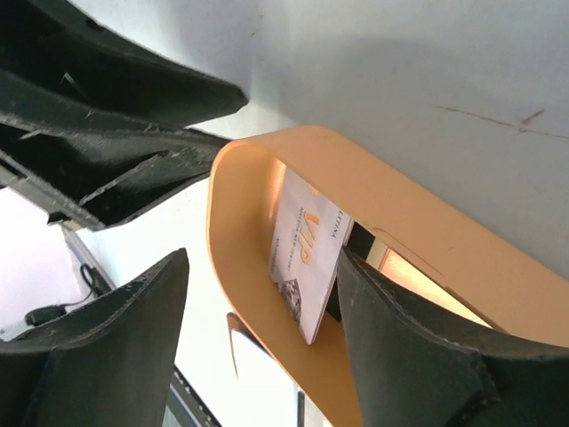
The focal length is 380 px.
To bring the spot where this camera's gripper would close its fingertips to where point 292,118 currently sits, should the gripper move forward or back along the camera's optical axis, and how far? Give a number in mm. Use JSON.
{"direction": "forward", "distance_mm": 36}

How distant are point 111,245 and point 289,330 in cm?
42.4

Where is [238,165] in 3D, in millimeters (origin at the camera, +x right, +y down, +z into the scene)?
(-21, -21, 172)

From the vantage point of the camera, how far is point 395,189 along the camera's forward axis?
0.139m

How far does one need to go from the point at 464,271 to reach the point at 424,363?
2.06 inches

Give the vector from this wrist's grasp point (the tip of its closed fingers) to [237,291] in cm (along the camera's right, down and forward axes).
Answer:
(-1.7, 2.6, 6.0)

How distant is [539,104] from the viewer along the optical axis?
0.364 ft

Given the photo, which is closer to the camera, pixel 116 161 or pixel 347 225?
pixel 347 225

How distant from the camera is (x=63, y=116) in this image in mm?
146

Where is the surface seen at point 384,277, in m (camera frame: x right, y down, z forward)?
(0.029, 0.019, 0.114)

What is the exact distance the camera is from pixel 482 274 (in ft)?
0.375

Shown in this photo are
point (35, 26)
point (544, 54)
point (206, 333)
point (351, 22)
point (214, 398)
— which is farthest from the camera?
point (214, 398)

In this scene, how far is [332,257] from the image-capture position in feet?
0.521

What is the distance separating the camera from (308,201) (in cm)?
16.6

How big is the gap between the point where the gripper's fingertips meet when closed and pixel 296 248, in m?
0.037

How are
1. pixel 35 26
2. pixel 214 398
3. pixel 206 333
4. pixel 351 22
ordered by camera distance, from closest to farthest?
1. pixel 351 22
2. pixel 35 26
3. pixel 206 333
4. pixel 214 398

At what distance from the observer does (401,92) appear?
14.0 centimetres

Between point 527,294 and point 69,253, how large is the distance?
94.2 centimetres

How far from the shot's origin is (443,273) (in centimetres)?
11.1

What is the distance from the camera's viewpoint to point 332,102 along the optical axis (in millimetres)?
164

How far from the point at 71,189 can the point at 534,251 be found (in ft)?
0.603

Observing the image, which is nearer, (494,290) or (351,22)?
(494,290)

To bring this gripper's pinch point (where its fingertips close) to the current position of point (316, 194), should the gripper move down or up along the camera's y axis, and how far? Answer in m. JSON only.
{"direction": "up", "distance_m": 0.025}

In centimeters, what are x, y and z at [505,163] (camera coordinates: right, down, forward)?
(6.9, -1.6, 12.2)

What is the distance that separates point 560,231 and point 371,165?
0.063 metres

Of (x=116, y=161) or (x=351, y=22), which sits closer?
(x=351, y=22)

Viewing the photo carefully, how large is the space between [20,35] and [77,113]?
0.056m
